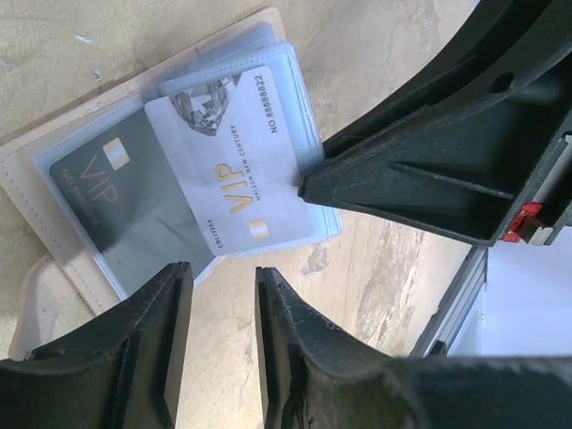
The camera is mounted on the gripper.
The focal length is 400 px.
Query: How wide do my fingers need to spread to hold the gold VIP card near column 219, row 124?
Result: 2.1 inches
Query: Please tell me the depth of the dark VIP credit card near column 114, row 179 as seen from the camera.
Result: 6.4 inches
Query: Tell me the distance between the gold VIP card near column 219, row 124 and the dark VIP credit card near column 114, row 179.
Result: 1.9 inches
